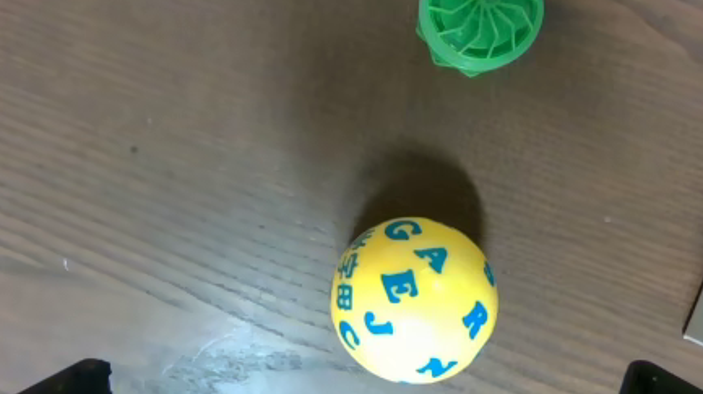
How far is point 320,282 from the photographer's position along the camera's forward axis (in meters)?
0.25

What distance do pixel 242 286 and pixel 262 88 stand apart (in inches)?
3.61

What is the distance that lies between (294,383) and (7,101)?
18.6cm

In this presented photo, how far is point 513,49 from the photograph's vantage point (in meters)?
0.22

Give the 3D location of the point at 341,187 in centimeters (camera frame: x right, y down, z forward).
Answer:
(-0.4, -0.4, 24.4)

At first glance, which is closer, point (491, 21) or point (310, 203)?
point (491, 21)

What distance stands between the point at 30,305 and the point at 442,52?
0.22 metres

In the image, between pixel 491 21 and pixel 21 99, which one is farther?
pixel 21 99

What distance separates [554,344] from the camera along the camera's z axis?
248mm

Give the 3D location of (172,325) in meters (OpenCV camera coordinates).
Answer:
(-0.083, 0.060, 0.246)

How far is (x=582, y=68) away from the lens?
0.800 ft

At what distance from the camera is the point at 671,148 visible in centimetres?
24.6

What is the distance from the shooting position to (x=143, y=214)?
244 mm

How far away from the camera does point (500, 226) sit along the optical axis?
0.25 meters

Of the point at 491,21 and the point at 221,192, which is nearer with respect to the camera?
the point at 491,21

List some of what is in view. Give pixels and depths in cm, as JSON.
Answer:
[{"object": "green ribbed disc", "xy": [479, 8], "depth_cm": 21.7}, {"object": "yellow lettered ball", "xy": [414, 300], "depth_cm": 18.2}]

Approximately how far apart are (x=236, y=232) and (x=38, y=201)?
92 mm

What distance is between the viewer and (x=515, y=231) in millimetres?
246
